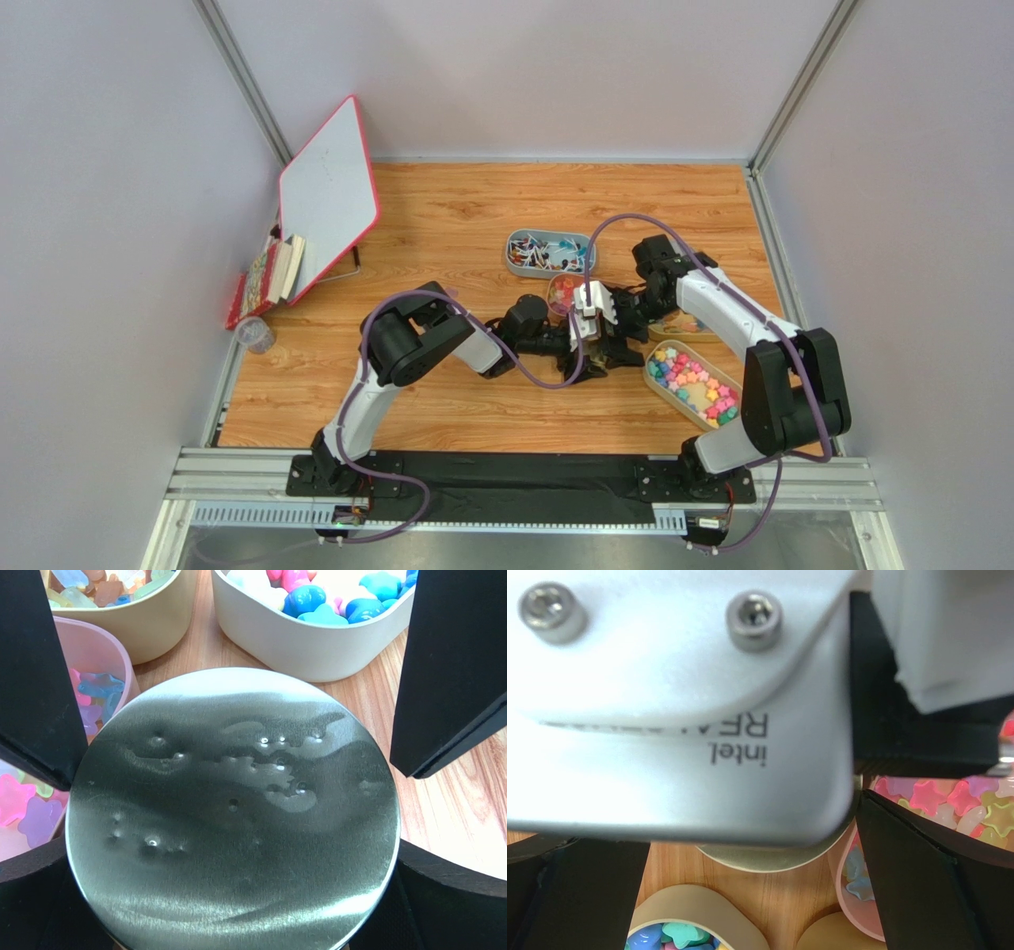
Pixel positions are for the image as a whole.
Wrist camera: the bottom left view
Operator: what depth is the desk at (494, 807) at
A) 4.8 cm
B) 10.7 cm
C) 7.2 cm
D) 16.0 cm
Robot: D
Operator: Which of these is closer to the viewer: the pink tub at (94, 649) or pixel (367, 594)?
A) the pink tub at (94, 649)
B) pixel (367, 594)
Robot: A
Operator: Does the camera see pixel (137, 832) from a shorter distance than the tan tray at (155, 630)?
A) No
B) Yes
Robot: B
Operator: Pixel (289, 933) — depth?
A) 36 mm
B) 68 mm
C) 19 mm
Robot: B
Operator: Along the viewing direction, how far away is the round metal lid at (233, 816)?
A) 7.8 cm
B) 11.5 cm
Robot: A
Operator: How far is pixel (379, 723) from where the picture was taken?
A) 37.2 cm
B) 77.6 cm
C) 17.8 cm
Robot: C
